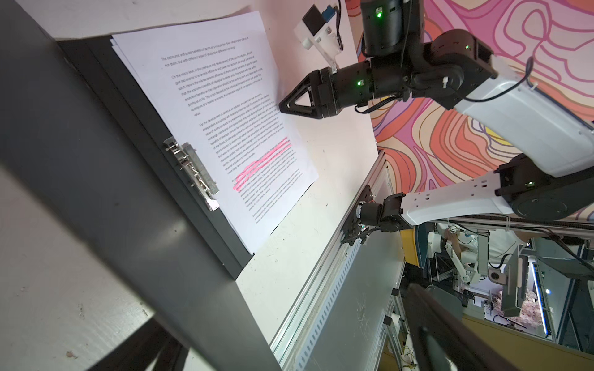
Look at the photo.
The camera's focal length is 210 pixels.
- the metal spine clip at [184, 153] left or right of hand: left
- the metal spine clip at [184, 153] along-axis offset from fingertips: 0.19m
